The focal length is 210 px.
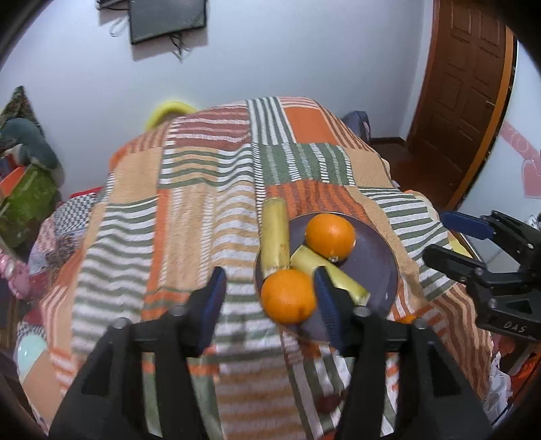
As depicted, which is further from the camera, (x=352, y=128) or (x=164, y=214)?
(x=352, y=128)

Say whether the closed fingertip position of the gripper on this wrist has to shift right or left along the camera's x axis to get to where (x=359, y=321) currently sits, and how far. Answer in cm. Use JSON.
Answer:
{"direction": "right", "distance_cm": 3.6}

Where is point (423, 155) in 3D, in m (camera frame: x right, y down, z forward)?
(1.521, -0.629, 1.598)

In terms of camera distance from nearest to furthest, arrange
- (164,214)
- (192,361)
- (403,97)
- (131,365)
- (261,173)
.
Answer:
(131,365) → (192,361) → (164,214) → (261,173) → (403,97)

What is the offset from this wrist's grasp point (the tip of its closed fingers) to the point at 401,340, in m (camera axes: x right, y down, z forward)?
(0.053, 0.015, -0.069)

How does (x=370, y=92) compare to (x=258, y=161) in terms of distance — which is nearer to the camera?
(x=258, y=161)

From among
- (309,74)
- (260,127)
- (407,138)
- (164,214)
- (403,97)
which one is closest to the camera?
(164,214)

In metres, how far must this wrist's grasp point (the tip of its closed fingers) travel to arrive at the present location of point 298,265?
0.123

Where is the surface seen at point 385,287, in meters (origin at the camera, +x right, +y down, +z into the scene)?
(0.149, 0.090, 0.231)

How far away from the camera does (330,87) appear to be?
1.203 meters

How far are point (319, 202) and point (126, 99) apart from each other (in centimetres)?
117.1

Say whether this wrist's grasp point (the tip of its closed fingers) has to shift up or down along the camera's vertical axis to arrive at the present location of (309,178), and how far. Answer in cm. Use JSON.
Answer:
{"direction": "up", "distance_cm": 10.9}

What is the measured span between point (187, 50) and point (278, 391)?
1.295 meters

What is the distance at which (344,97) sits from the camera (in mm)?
1292

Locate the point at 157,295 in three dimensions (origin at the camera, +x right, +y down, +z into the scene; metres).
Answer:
(-0.150, 0.102, 0.232)

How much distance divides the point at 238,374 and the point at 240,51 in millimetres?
1296

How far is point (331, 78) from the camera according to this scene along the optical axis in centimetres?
115.3

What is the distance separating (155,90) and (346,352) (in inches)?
50.10

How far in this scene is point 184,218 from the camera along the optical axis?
1.020ft

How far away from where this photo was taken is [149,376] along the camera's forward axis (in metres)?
0.156

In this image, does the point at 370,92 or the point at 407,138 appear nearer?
the point at 370,92

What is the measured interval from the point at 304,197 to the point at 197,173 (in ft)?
0.652

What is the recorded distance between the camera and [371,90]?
4.269ft

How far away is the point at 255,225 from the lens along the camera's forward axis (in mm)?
316

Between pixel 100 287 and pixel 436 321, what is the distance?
47.0cm

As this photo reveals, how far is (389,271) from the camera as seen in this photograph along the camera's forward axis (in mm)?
243

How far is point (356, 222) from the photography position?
29.8cm
